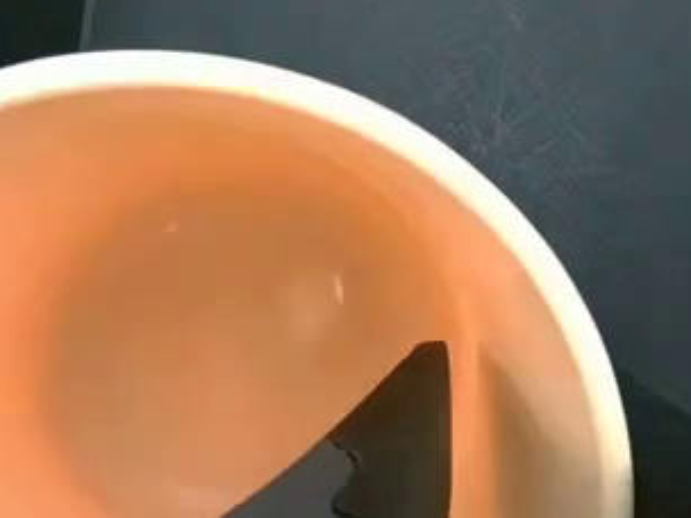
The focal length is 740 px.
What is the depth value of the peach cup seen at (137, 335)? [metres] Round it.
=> 0.14
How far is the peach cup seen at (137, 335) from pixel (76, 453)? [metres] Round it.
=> 0.02
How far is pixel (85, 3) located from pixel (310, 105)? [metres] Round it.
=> 0.12
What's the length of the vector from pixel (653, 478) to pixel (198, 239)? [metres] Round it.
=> 0.09
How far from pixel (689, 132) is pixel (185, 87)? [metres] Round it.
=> 0.15
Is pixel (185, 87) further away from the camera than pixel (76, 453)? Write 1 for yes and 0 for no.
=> 0
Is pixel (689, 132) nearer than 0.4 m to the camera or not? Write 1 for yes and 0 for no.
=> 1
